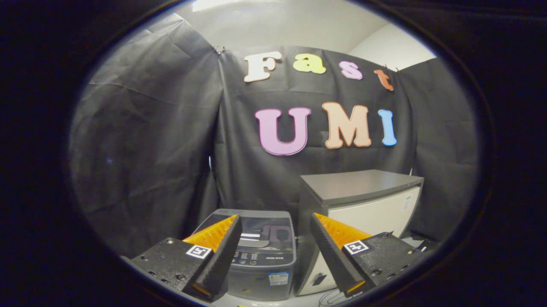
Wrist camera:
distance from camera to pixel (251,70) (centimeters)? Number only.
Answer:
61
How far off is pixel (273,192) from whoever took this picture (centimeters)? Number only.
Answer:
61
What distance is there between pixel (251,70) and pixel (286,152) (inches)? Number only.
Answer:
22
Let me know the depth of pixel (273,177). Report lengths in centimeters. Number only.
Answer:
61
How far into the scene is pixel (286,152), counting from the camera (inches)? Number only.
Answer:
24
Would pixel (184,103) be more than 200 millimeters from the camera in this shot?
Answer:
yes
